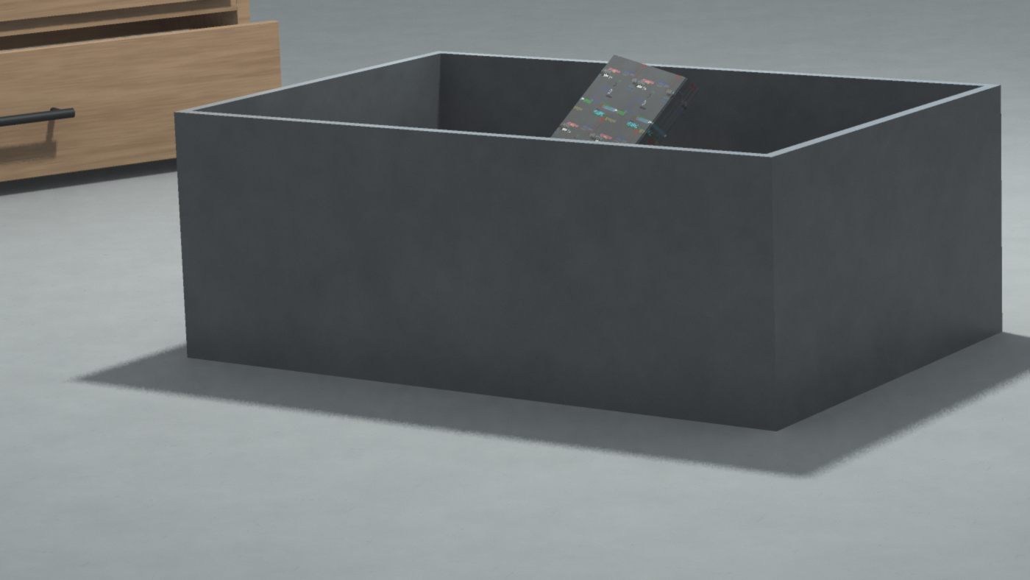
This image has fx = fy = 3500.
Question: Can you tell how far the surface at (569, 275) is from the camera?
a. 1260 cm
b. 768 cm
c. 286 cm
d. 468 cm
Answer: c.

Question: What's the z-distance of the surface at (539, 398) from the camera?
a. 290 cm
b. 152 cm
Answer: a.

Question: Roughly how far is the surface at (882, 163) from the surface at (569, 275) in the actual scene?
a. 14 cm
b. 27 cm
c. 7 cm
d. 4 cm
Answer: b.

